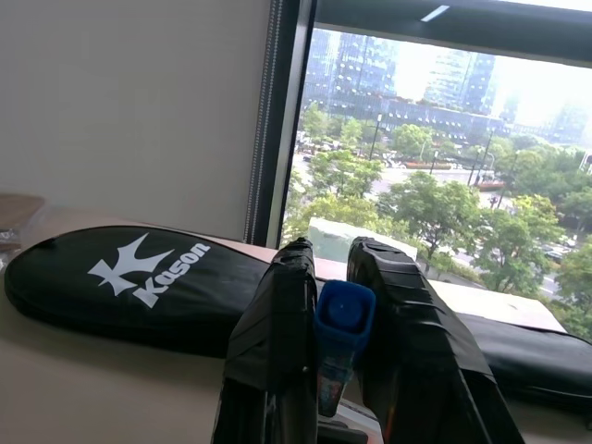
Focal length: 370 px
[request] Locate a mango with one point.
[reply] The camera can't see the mango from here.
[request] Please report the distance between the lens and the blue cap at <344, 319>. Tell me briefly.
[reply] Somewhere near 65 mm.
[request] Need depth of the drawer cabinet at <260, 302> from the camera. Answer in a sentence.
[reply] I don't see the drawer cabinet anywhere in the frame.
